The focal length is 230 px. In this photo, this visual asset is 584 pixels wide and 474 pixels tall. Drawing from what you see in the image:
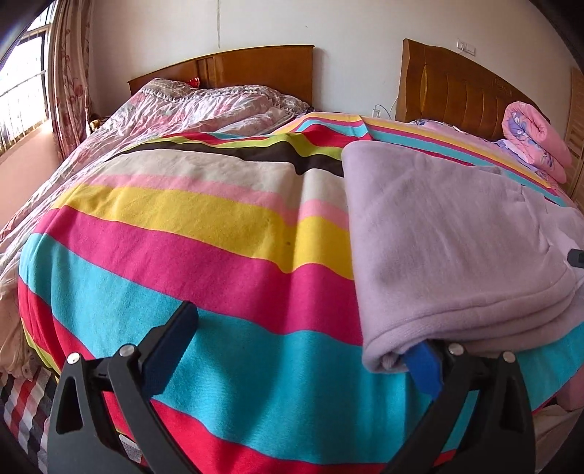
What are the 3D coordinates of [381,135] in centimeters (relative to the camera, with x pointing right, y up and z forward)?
(16.8, 19.3, 36.3)

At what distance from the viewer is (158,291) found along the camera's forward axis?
124 millimetres

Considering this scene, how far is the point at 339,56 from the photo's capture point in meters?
1.123

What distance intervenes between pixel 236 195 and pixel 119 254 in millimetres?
112

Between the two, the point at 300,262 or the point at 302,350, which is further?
the point at 300,262

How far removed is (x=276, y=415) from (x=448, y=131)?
1414 millimetres

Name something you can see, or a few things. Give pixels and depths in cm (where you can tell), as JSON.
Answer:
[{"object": "crumpled pink quilt", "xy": [204, 106], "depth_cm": 107.8}, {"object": "wooden headboard", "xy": [256, 69], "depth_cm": 120.5}, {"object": "rolled pink quilt", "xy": [532, 142]}, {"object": "pants", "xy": [448, 248], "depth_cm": 11.0}, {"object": "striped blanket", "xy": [204, 233], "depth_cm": 15.4}]

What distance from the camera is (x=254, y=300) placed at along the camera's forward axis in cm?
12.8

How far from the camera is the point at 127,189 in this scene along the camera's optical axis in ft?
0.624

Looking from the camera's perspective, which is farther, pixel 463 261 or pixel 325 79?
pixel 325 79

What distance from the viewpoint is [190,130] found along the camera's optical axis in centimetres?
73.7

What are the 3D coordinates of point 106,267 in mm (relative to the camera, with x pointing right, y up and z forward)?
(-147, -22, 135)

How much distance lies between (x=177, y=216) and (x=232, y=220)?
4.6 cm

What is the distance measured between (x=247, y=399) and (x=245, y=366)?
0.018 metres

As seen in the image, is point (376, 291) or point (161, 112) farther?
point (161, 112)

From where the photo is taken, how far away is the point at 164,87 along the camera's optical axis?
110.4 centimetres

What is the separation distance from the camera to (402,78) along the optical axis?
1122mm

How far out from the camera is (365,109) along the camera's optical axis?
1368 mm
